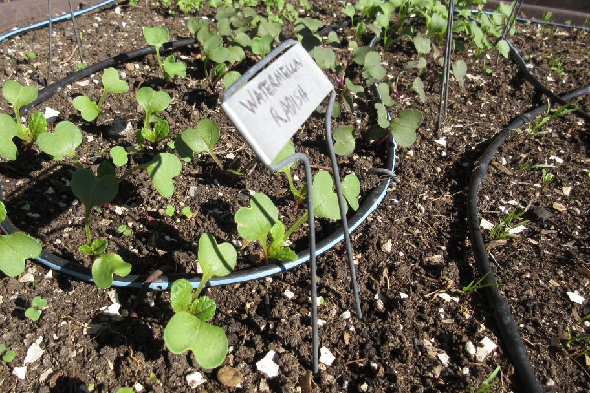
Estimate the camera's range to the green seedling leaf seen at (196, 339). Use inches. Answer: Approximately 14.2 in.
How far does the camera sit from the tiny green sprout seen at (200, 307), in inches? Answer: The tiny green sprout seen at (200, 307) sits about 15.2 in away.
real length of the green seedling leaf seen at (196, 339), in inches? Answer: Estimated 1.6 in.
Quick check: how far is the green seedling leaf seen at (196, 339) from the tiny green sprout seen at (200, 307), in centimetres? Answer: approx 3.0 cm
